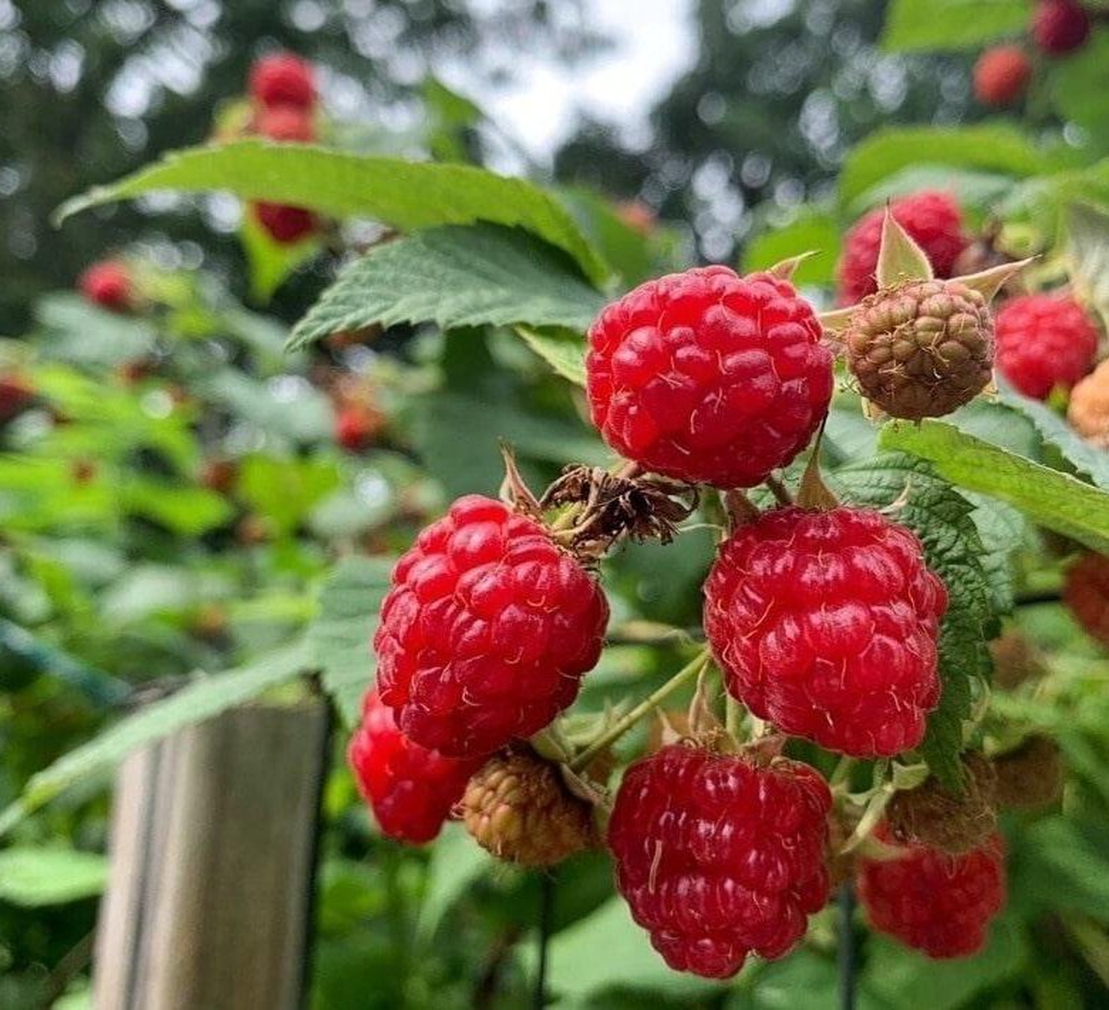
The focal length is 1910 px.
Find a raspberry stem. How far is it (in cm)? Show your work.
Pixel: (641, 710)
Edges: (570, 770), (708, 655)
Size in pixels = √((708 − 570)² + (770 − 655)²) = 180 px
Physical size ≈ 1.7 cm
Distance = focal length × physical size ÷ size in pixels = 1910 × 1.7 ÷ 180 = 18.0 cm
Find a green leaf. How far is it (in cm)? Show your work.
Pixel: (359, 191)
Edges: (64, 204), (576, 225)
Size in pixels = √((576 − 64)² + (225 − 204)²) = 512 px
Physical size ≈ 5.9 cm
Distance = focal length × physical size ÷ size in pixels = 1910 × 5.9 ÷ 512 = 22.0 cm
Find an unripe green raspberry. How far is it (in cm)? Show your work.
Pixel: (922, 347)
Edges: (850, 367), (993, 327)
Size in pixels = √((993 − 850)² + (367 − 327)²) = 148 px
Physical size ≈ 1.2 cm
Distance = focal length × physical size ÷ size in pixels = 1910 × 1.2 ÷ 148 = 15.5 cm
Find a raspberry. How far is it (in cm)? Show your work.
Pixel: (485, 629)
Edges: (445, 751), (525, 518)
Size in pixels = √((525 − 445)² + (751 − 518)²) = 246 px
Physical size ≈ 2.1 cm
Distance = focal length × physical size ÷ size in pixels = 1910 × 2.1 ÷ 246 = 16.3 cm
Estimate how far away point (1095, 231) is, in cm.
22.1
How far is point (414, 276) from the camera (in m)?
0.20
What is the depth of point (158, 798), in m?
0.26
